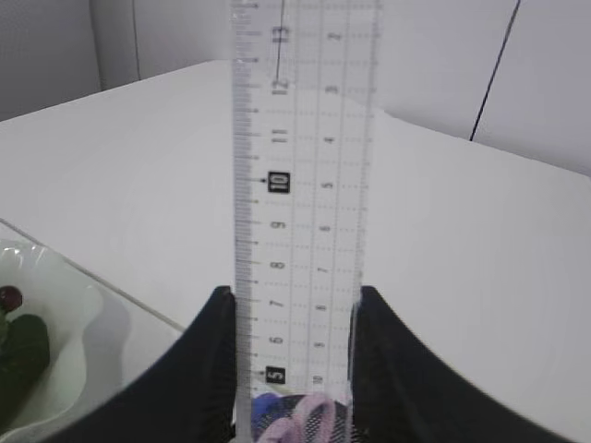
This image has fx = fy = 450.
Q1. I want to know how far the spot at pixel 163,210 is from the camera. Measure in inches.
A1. 20.3 in, roughly.

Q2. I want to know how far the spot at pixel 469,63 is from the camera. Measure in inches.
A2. 29.3 in, roughly.

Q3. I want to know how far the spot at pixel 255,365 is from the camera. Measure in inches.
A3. 4.9 in, roughly.

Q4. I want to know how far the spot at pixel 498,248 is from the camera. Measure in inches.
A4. 20.2 in, roughly.

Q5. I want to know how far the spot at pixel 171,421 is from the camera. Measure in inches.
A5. 2.5 in, roughly.

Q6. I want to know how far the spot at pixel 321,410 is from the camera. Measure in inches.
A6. 4.9 in, roughly.

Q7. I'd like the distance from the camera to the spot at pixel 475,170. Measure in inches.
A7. About 26.6 in from the camera.

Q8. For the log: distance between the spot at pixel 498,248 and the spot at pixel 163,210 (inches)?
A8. About 15.0 in.

